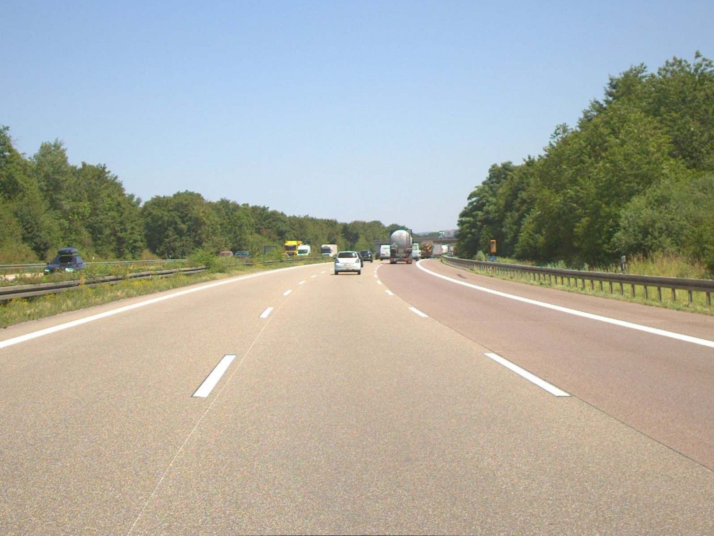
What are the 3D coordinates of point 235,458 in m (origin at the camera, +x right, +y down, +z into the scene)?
(-0.90, 1.41, 11.37)

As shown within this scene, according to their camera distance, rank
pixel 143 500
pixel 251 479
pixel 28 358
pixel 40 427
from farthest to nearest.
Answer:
pixel 28 358
pixel 40 427
pixel 251 479
pixel 143 500

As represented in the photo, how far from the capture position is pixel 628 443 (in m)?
12.3

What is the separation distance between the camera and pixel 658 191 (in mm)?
75233

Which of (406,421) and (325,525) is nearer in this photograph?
(325,525)

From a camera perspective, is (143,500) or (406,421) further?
(406,421)

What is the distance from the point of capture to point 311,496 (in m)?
9.53

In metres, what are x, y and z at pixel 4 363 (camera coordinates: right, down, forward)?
(-4.85, 1.30, 21.00)

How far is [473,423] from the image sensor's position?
13.7 m

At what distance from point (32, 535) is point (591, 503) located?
3381 mm

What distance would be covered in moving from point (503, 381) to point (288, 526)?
9.76 meters

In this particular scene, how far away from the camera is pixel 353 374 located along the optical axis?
63.1ft

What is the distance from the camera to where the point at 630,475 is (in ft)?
34.4

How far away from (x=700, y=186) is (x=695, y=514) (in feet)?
224

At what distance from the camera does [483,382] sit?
59.1 ft

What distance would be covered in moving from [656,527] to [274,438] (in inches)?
174

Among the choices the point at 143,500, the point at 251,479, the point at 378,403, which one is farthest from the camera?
the point at 378,403

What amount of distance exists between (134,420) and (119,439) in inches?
55.3

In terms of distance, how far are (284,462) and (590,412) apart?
4.58 metres

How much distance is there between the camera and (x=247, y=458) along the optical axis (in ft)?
37.4

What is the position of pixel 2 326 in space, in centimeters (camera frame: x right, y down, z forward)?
(-712, 117, 3061)

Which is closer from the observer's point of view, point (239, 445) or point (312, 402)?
point (239, 445)

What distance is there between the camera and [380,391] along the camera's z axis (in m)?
16.9
